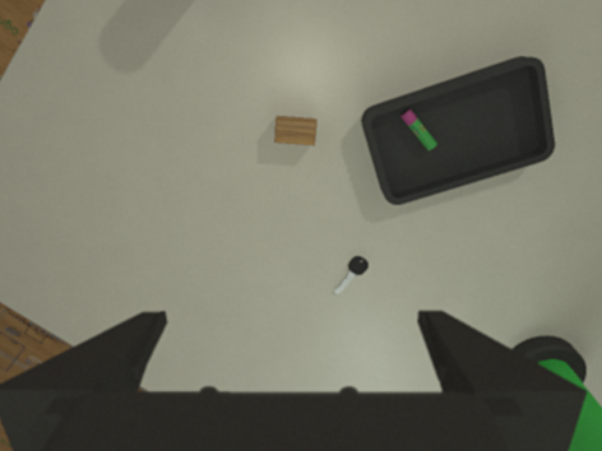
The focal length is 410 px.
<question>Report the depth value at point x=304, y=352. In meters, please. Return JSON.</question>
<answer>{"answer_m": 0.51}</answer>
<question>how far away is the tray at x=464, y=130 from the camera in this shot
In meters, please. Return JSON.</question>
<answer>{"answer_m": 0.39}</answer>
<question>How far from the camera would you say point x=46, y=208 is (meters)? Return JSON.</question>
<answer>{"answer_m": 0.43}</answer>
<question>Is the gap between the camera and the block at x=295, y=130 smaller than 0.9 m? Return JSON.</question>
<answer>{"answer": true}</answer>
